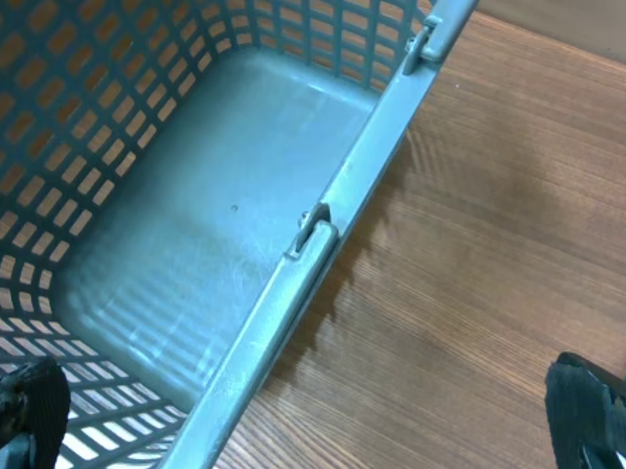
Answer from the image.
Sideways move to line up with the basket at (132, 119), please. Give it in mm. Roughly is fine. Answer in JSON. Positive means right.
Answer:
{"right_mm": -174}
please estimate depth for the basket
Give it in mm. Roughly is fine. Answer in JSON.
Answer:
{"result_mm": 450}
